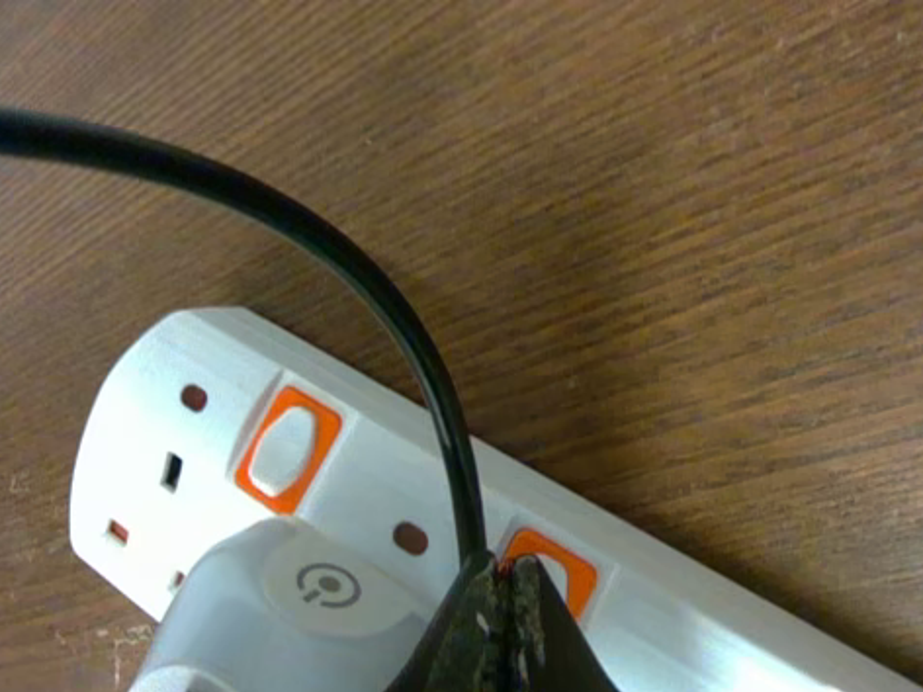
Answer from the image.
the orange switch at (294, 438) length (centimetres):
2.2
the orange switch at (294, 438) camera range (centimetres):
12.1
